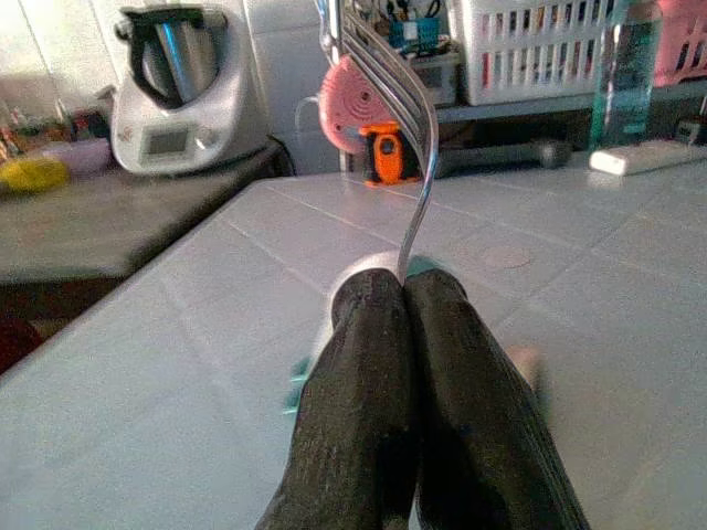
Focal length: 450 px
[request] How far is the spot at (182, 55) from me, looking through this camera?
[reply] 33.5 in
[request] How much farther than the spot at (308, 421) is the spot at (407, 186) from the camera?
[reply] 22.7 in
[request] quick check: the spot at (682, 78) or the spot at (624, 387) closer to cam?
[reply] the spot at (624, 387)
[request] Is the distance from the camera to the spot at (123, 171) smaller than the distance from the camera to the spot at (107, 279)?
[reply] no
